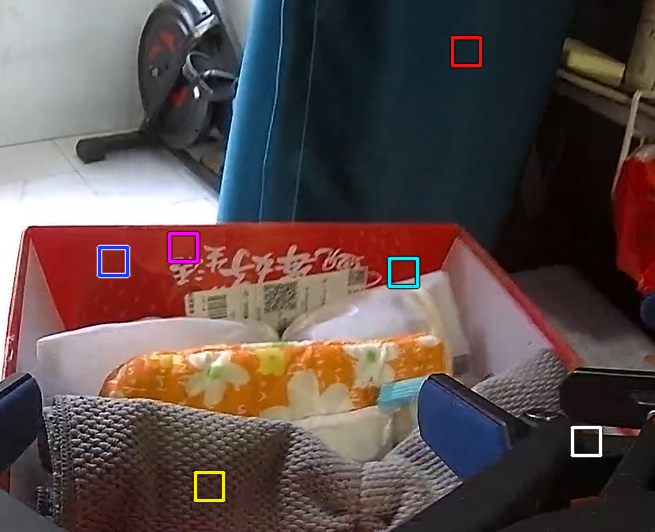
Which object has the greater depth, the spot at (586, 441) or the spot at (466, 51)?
The spot at (466, 51).
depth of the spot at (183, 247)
14.3 inches.
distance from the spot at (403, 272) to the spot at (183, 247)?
6.5 inches.
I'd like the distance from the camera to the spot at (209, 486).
9.1 inches.
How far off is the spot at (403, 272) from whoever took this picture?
17.2 inches.
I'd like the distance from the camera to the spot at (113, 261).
13.8 inches.
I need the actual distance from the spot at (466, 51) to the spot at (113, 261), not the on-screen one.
13.4 inches.
